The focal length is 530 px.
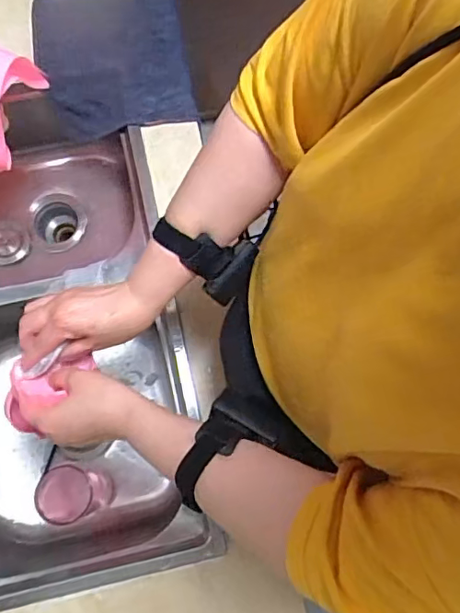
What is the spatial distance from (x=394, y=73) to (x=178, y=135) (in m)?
0.530

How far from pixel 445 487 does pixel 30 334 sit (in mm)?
404

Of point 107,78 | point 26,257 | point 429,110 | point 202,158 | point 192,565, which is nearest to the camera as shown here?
point 429,110

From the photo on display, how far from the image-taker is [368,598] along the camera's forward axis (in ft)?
1.114

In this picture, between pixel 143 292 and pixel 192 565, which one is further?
pixel 192 565

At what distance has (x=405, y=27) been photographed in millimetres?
283

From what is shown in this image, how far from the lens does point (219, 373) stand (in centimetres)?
75.0

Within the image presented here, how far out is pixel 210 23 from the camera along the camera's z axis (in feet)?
4.429

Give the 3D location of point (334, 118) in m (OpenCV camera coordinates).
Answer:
(0.076, -0.136, 0.381)

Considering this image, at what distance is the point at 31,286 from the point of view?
76.8 cm

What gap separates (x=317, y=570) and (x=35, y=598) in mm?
459

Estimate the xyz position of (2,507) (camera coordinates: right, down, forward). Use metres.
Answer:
(-0.350, 0.309, 0.817)

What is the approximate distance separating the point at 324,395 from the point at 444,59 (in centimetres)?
24.5

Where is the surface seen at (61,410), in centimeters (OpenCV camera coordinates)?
(-15.5, 9.6, 48.7)

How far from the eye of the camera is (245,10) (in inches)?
53.68

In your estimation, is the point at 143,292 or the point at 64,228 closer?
the point at 143,292

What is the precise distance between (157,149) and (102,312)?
36.9cm

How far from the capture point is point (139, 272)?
1.674 feet

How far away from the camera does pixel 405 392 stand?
30.2cm

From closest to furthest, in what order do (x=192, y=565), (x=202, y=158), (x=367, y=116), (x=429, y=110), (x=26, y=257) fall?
1. (x=429, y=110)
2. (x=367, y=116)
3. (x=202, y=158)
4. (x=192, y=565)
5. (x=26, y=257)

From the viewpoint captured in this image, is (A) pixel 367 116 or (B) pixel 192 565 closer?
(A) pixel 367 116

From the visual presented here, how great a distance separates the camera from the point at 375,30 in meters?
0.303

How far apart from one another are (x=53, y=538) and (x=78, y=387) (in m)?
0.443
